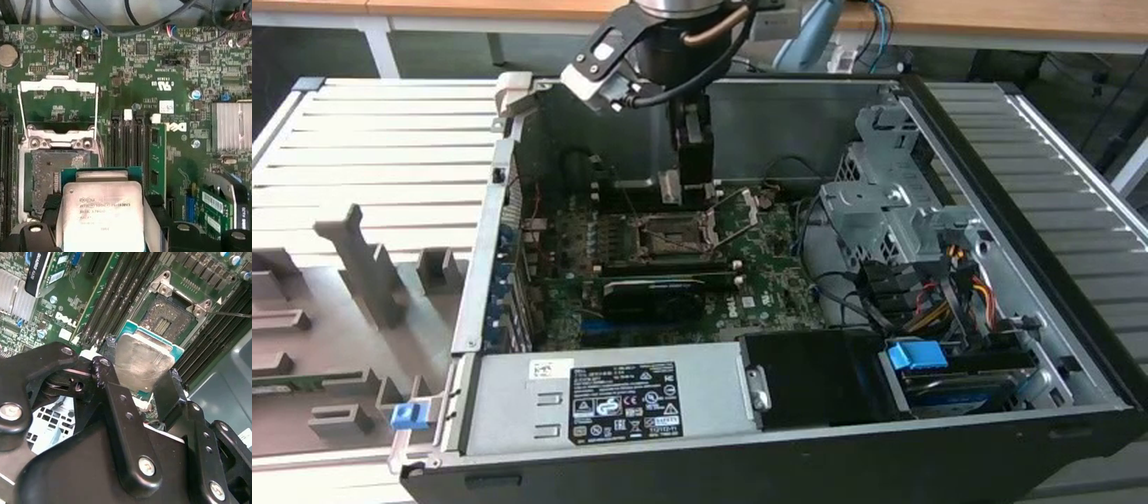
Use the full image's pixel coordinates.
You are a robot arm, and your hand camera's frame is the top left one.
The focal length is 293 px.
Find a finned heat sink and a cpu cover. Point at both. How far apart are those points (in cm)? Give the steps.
Finned heat sink: at (241, 127), depth ≈ 25.4 cm
Cpu cover: at (58, 84), depth ≈ 25.3 cm
Difference across the image ≈ 16.5 cm
Depth difference = 25.4 − 25.3 = 0.1 cm
Total distance = √(difference across the image² + depth difference²) = √(16.5² + 0.1²) = 16.5 cm
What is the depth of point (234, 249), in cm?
9.9
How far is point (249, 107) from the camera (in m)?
0.26
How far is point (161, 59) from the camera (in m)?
0.27
